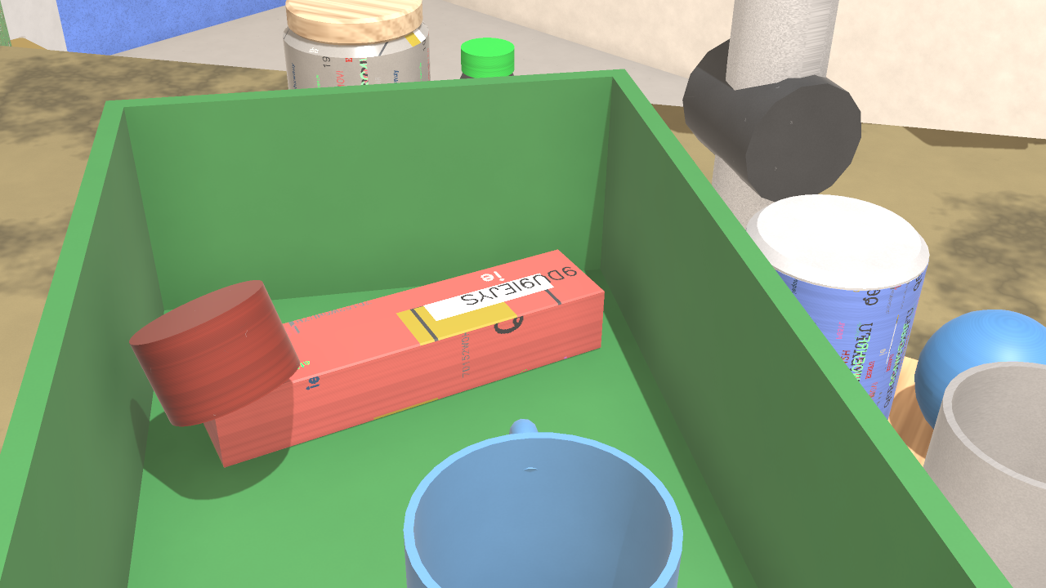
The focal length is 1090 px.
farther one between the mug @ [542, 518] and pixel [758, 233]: Pixel [758, 233].
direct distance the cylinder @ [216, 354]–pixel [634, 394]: 0.21 meters.
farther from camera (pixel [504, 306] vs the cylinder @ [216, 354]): Pixel [504, 306].
